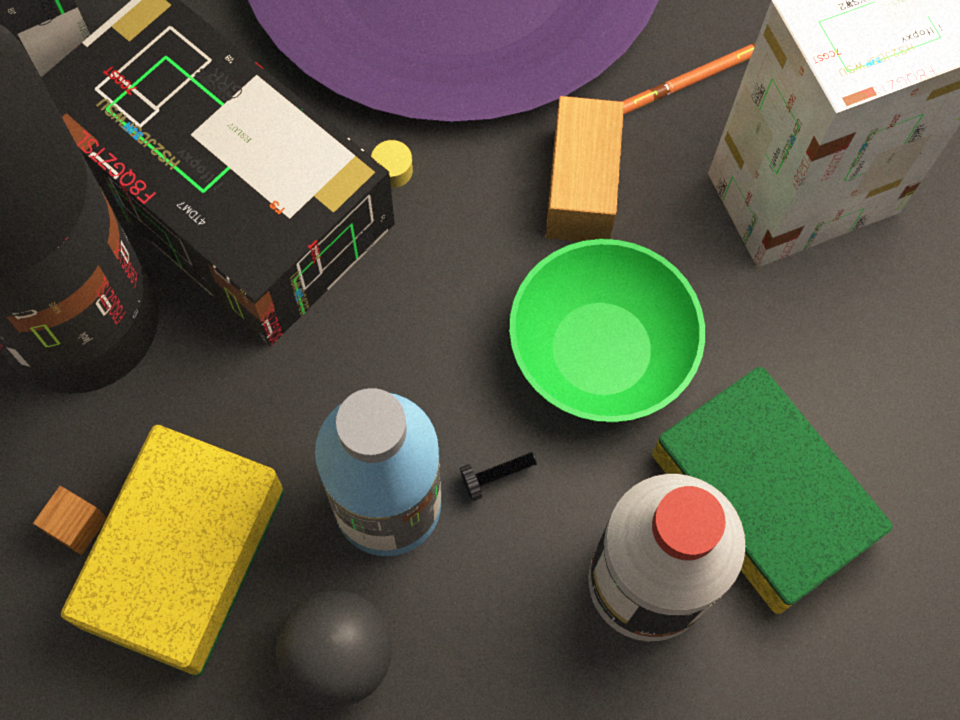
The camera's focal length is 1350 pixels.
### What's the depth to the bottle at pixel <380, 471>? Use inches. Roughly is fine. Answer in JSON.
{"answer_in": 24}

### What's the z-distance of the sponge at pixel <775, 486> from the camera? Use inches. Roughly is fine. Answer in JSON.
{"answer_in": 27}

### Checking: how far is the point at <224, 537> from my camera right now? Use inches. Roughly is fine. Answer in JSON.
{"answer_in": 27}

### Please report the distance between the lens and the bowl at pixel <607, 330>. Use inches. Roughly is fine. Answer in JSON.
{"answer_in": 30}

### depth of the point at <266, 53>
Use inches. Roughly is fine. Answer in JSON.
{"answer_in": 32}

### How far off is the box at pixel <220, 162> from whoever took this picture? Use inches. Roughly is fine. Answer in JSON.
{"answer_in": 28}

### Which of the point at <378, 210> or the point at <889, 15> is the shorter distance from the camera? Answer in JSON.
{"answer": "point at <889, 15>"}

